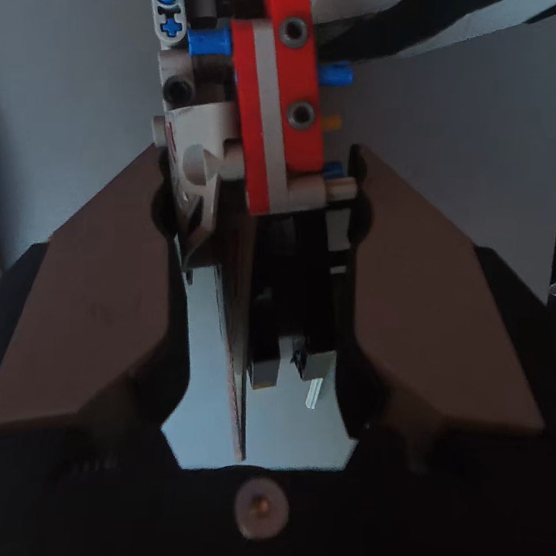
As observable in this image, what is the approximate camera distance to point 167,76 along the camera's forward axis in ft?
0.316

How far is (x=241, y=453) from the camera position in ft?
0.487

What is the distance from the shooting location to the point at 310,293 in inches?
4.85

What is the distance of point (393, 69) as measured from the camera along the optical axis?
0.580 feet

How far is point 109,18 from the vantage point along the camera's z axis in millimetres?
147

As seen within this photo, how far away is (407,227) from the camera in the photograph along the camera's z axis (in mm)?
97

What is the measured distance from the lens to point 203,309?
196mm
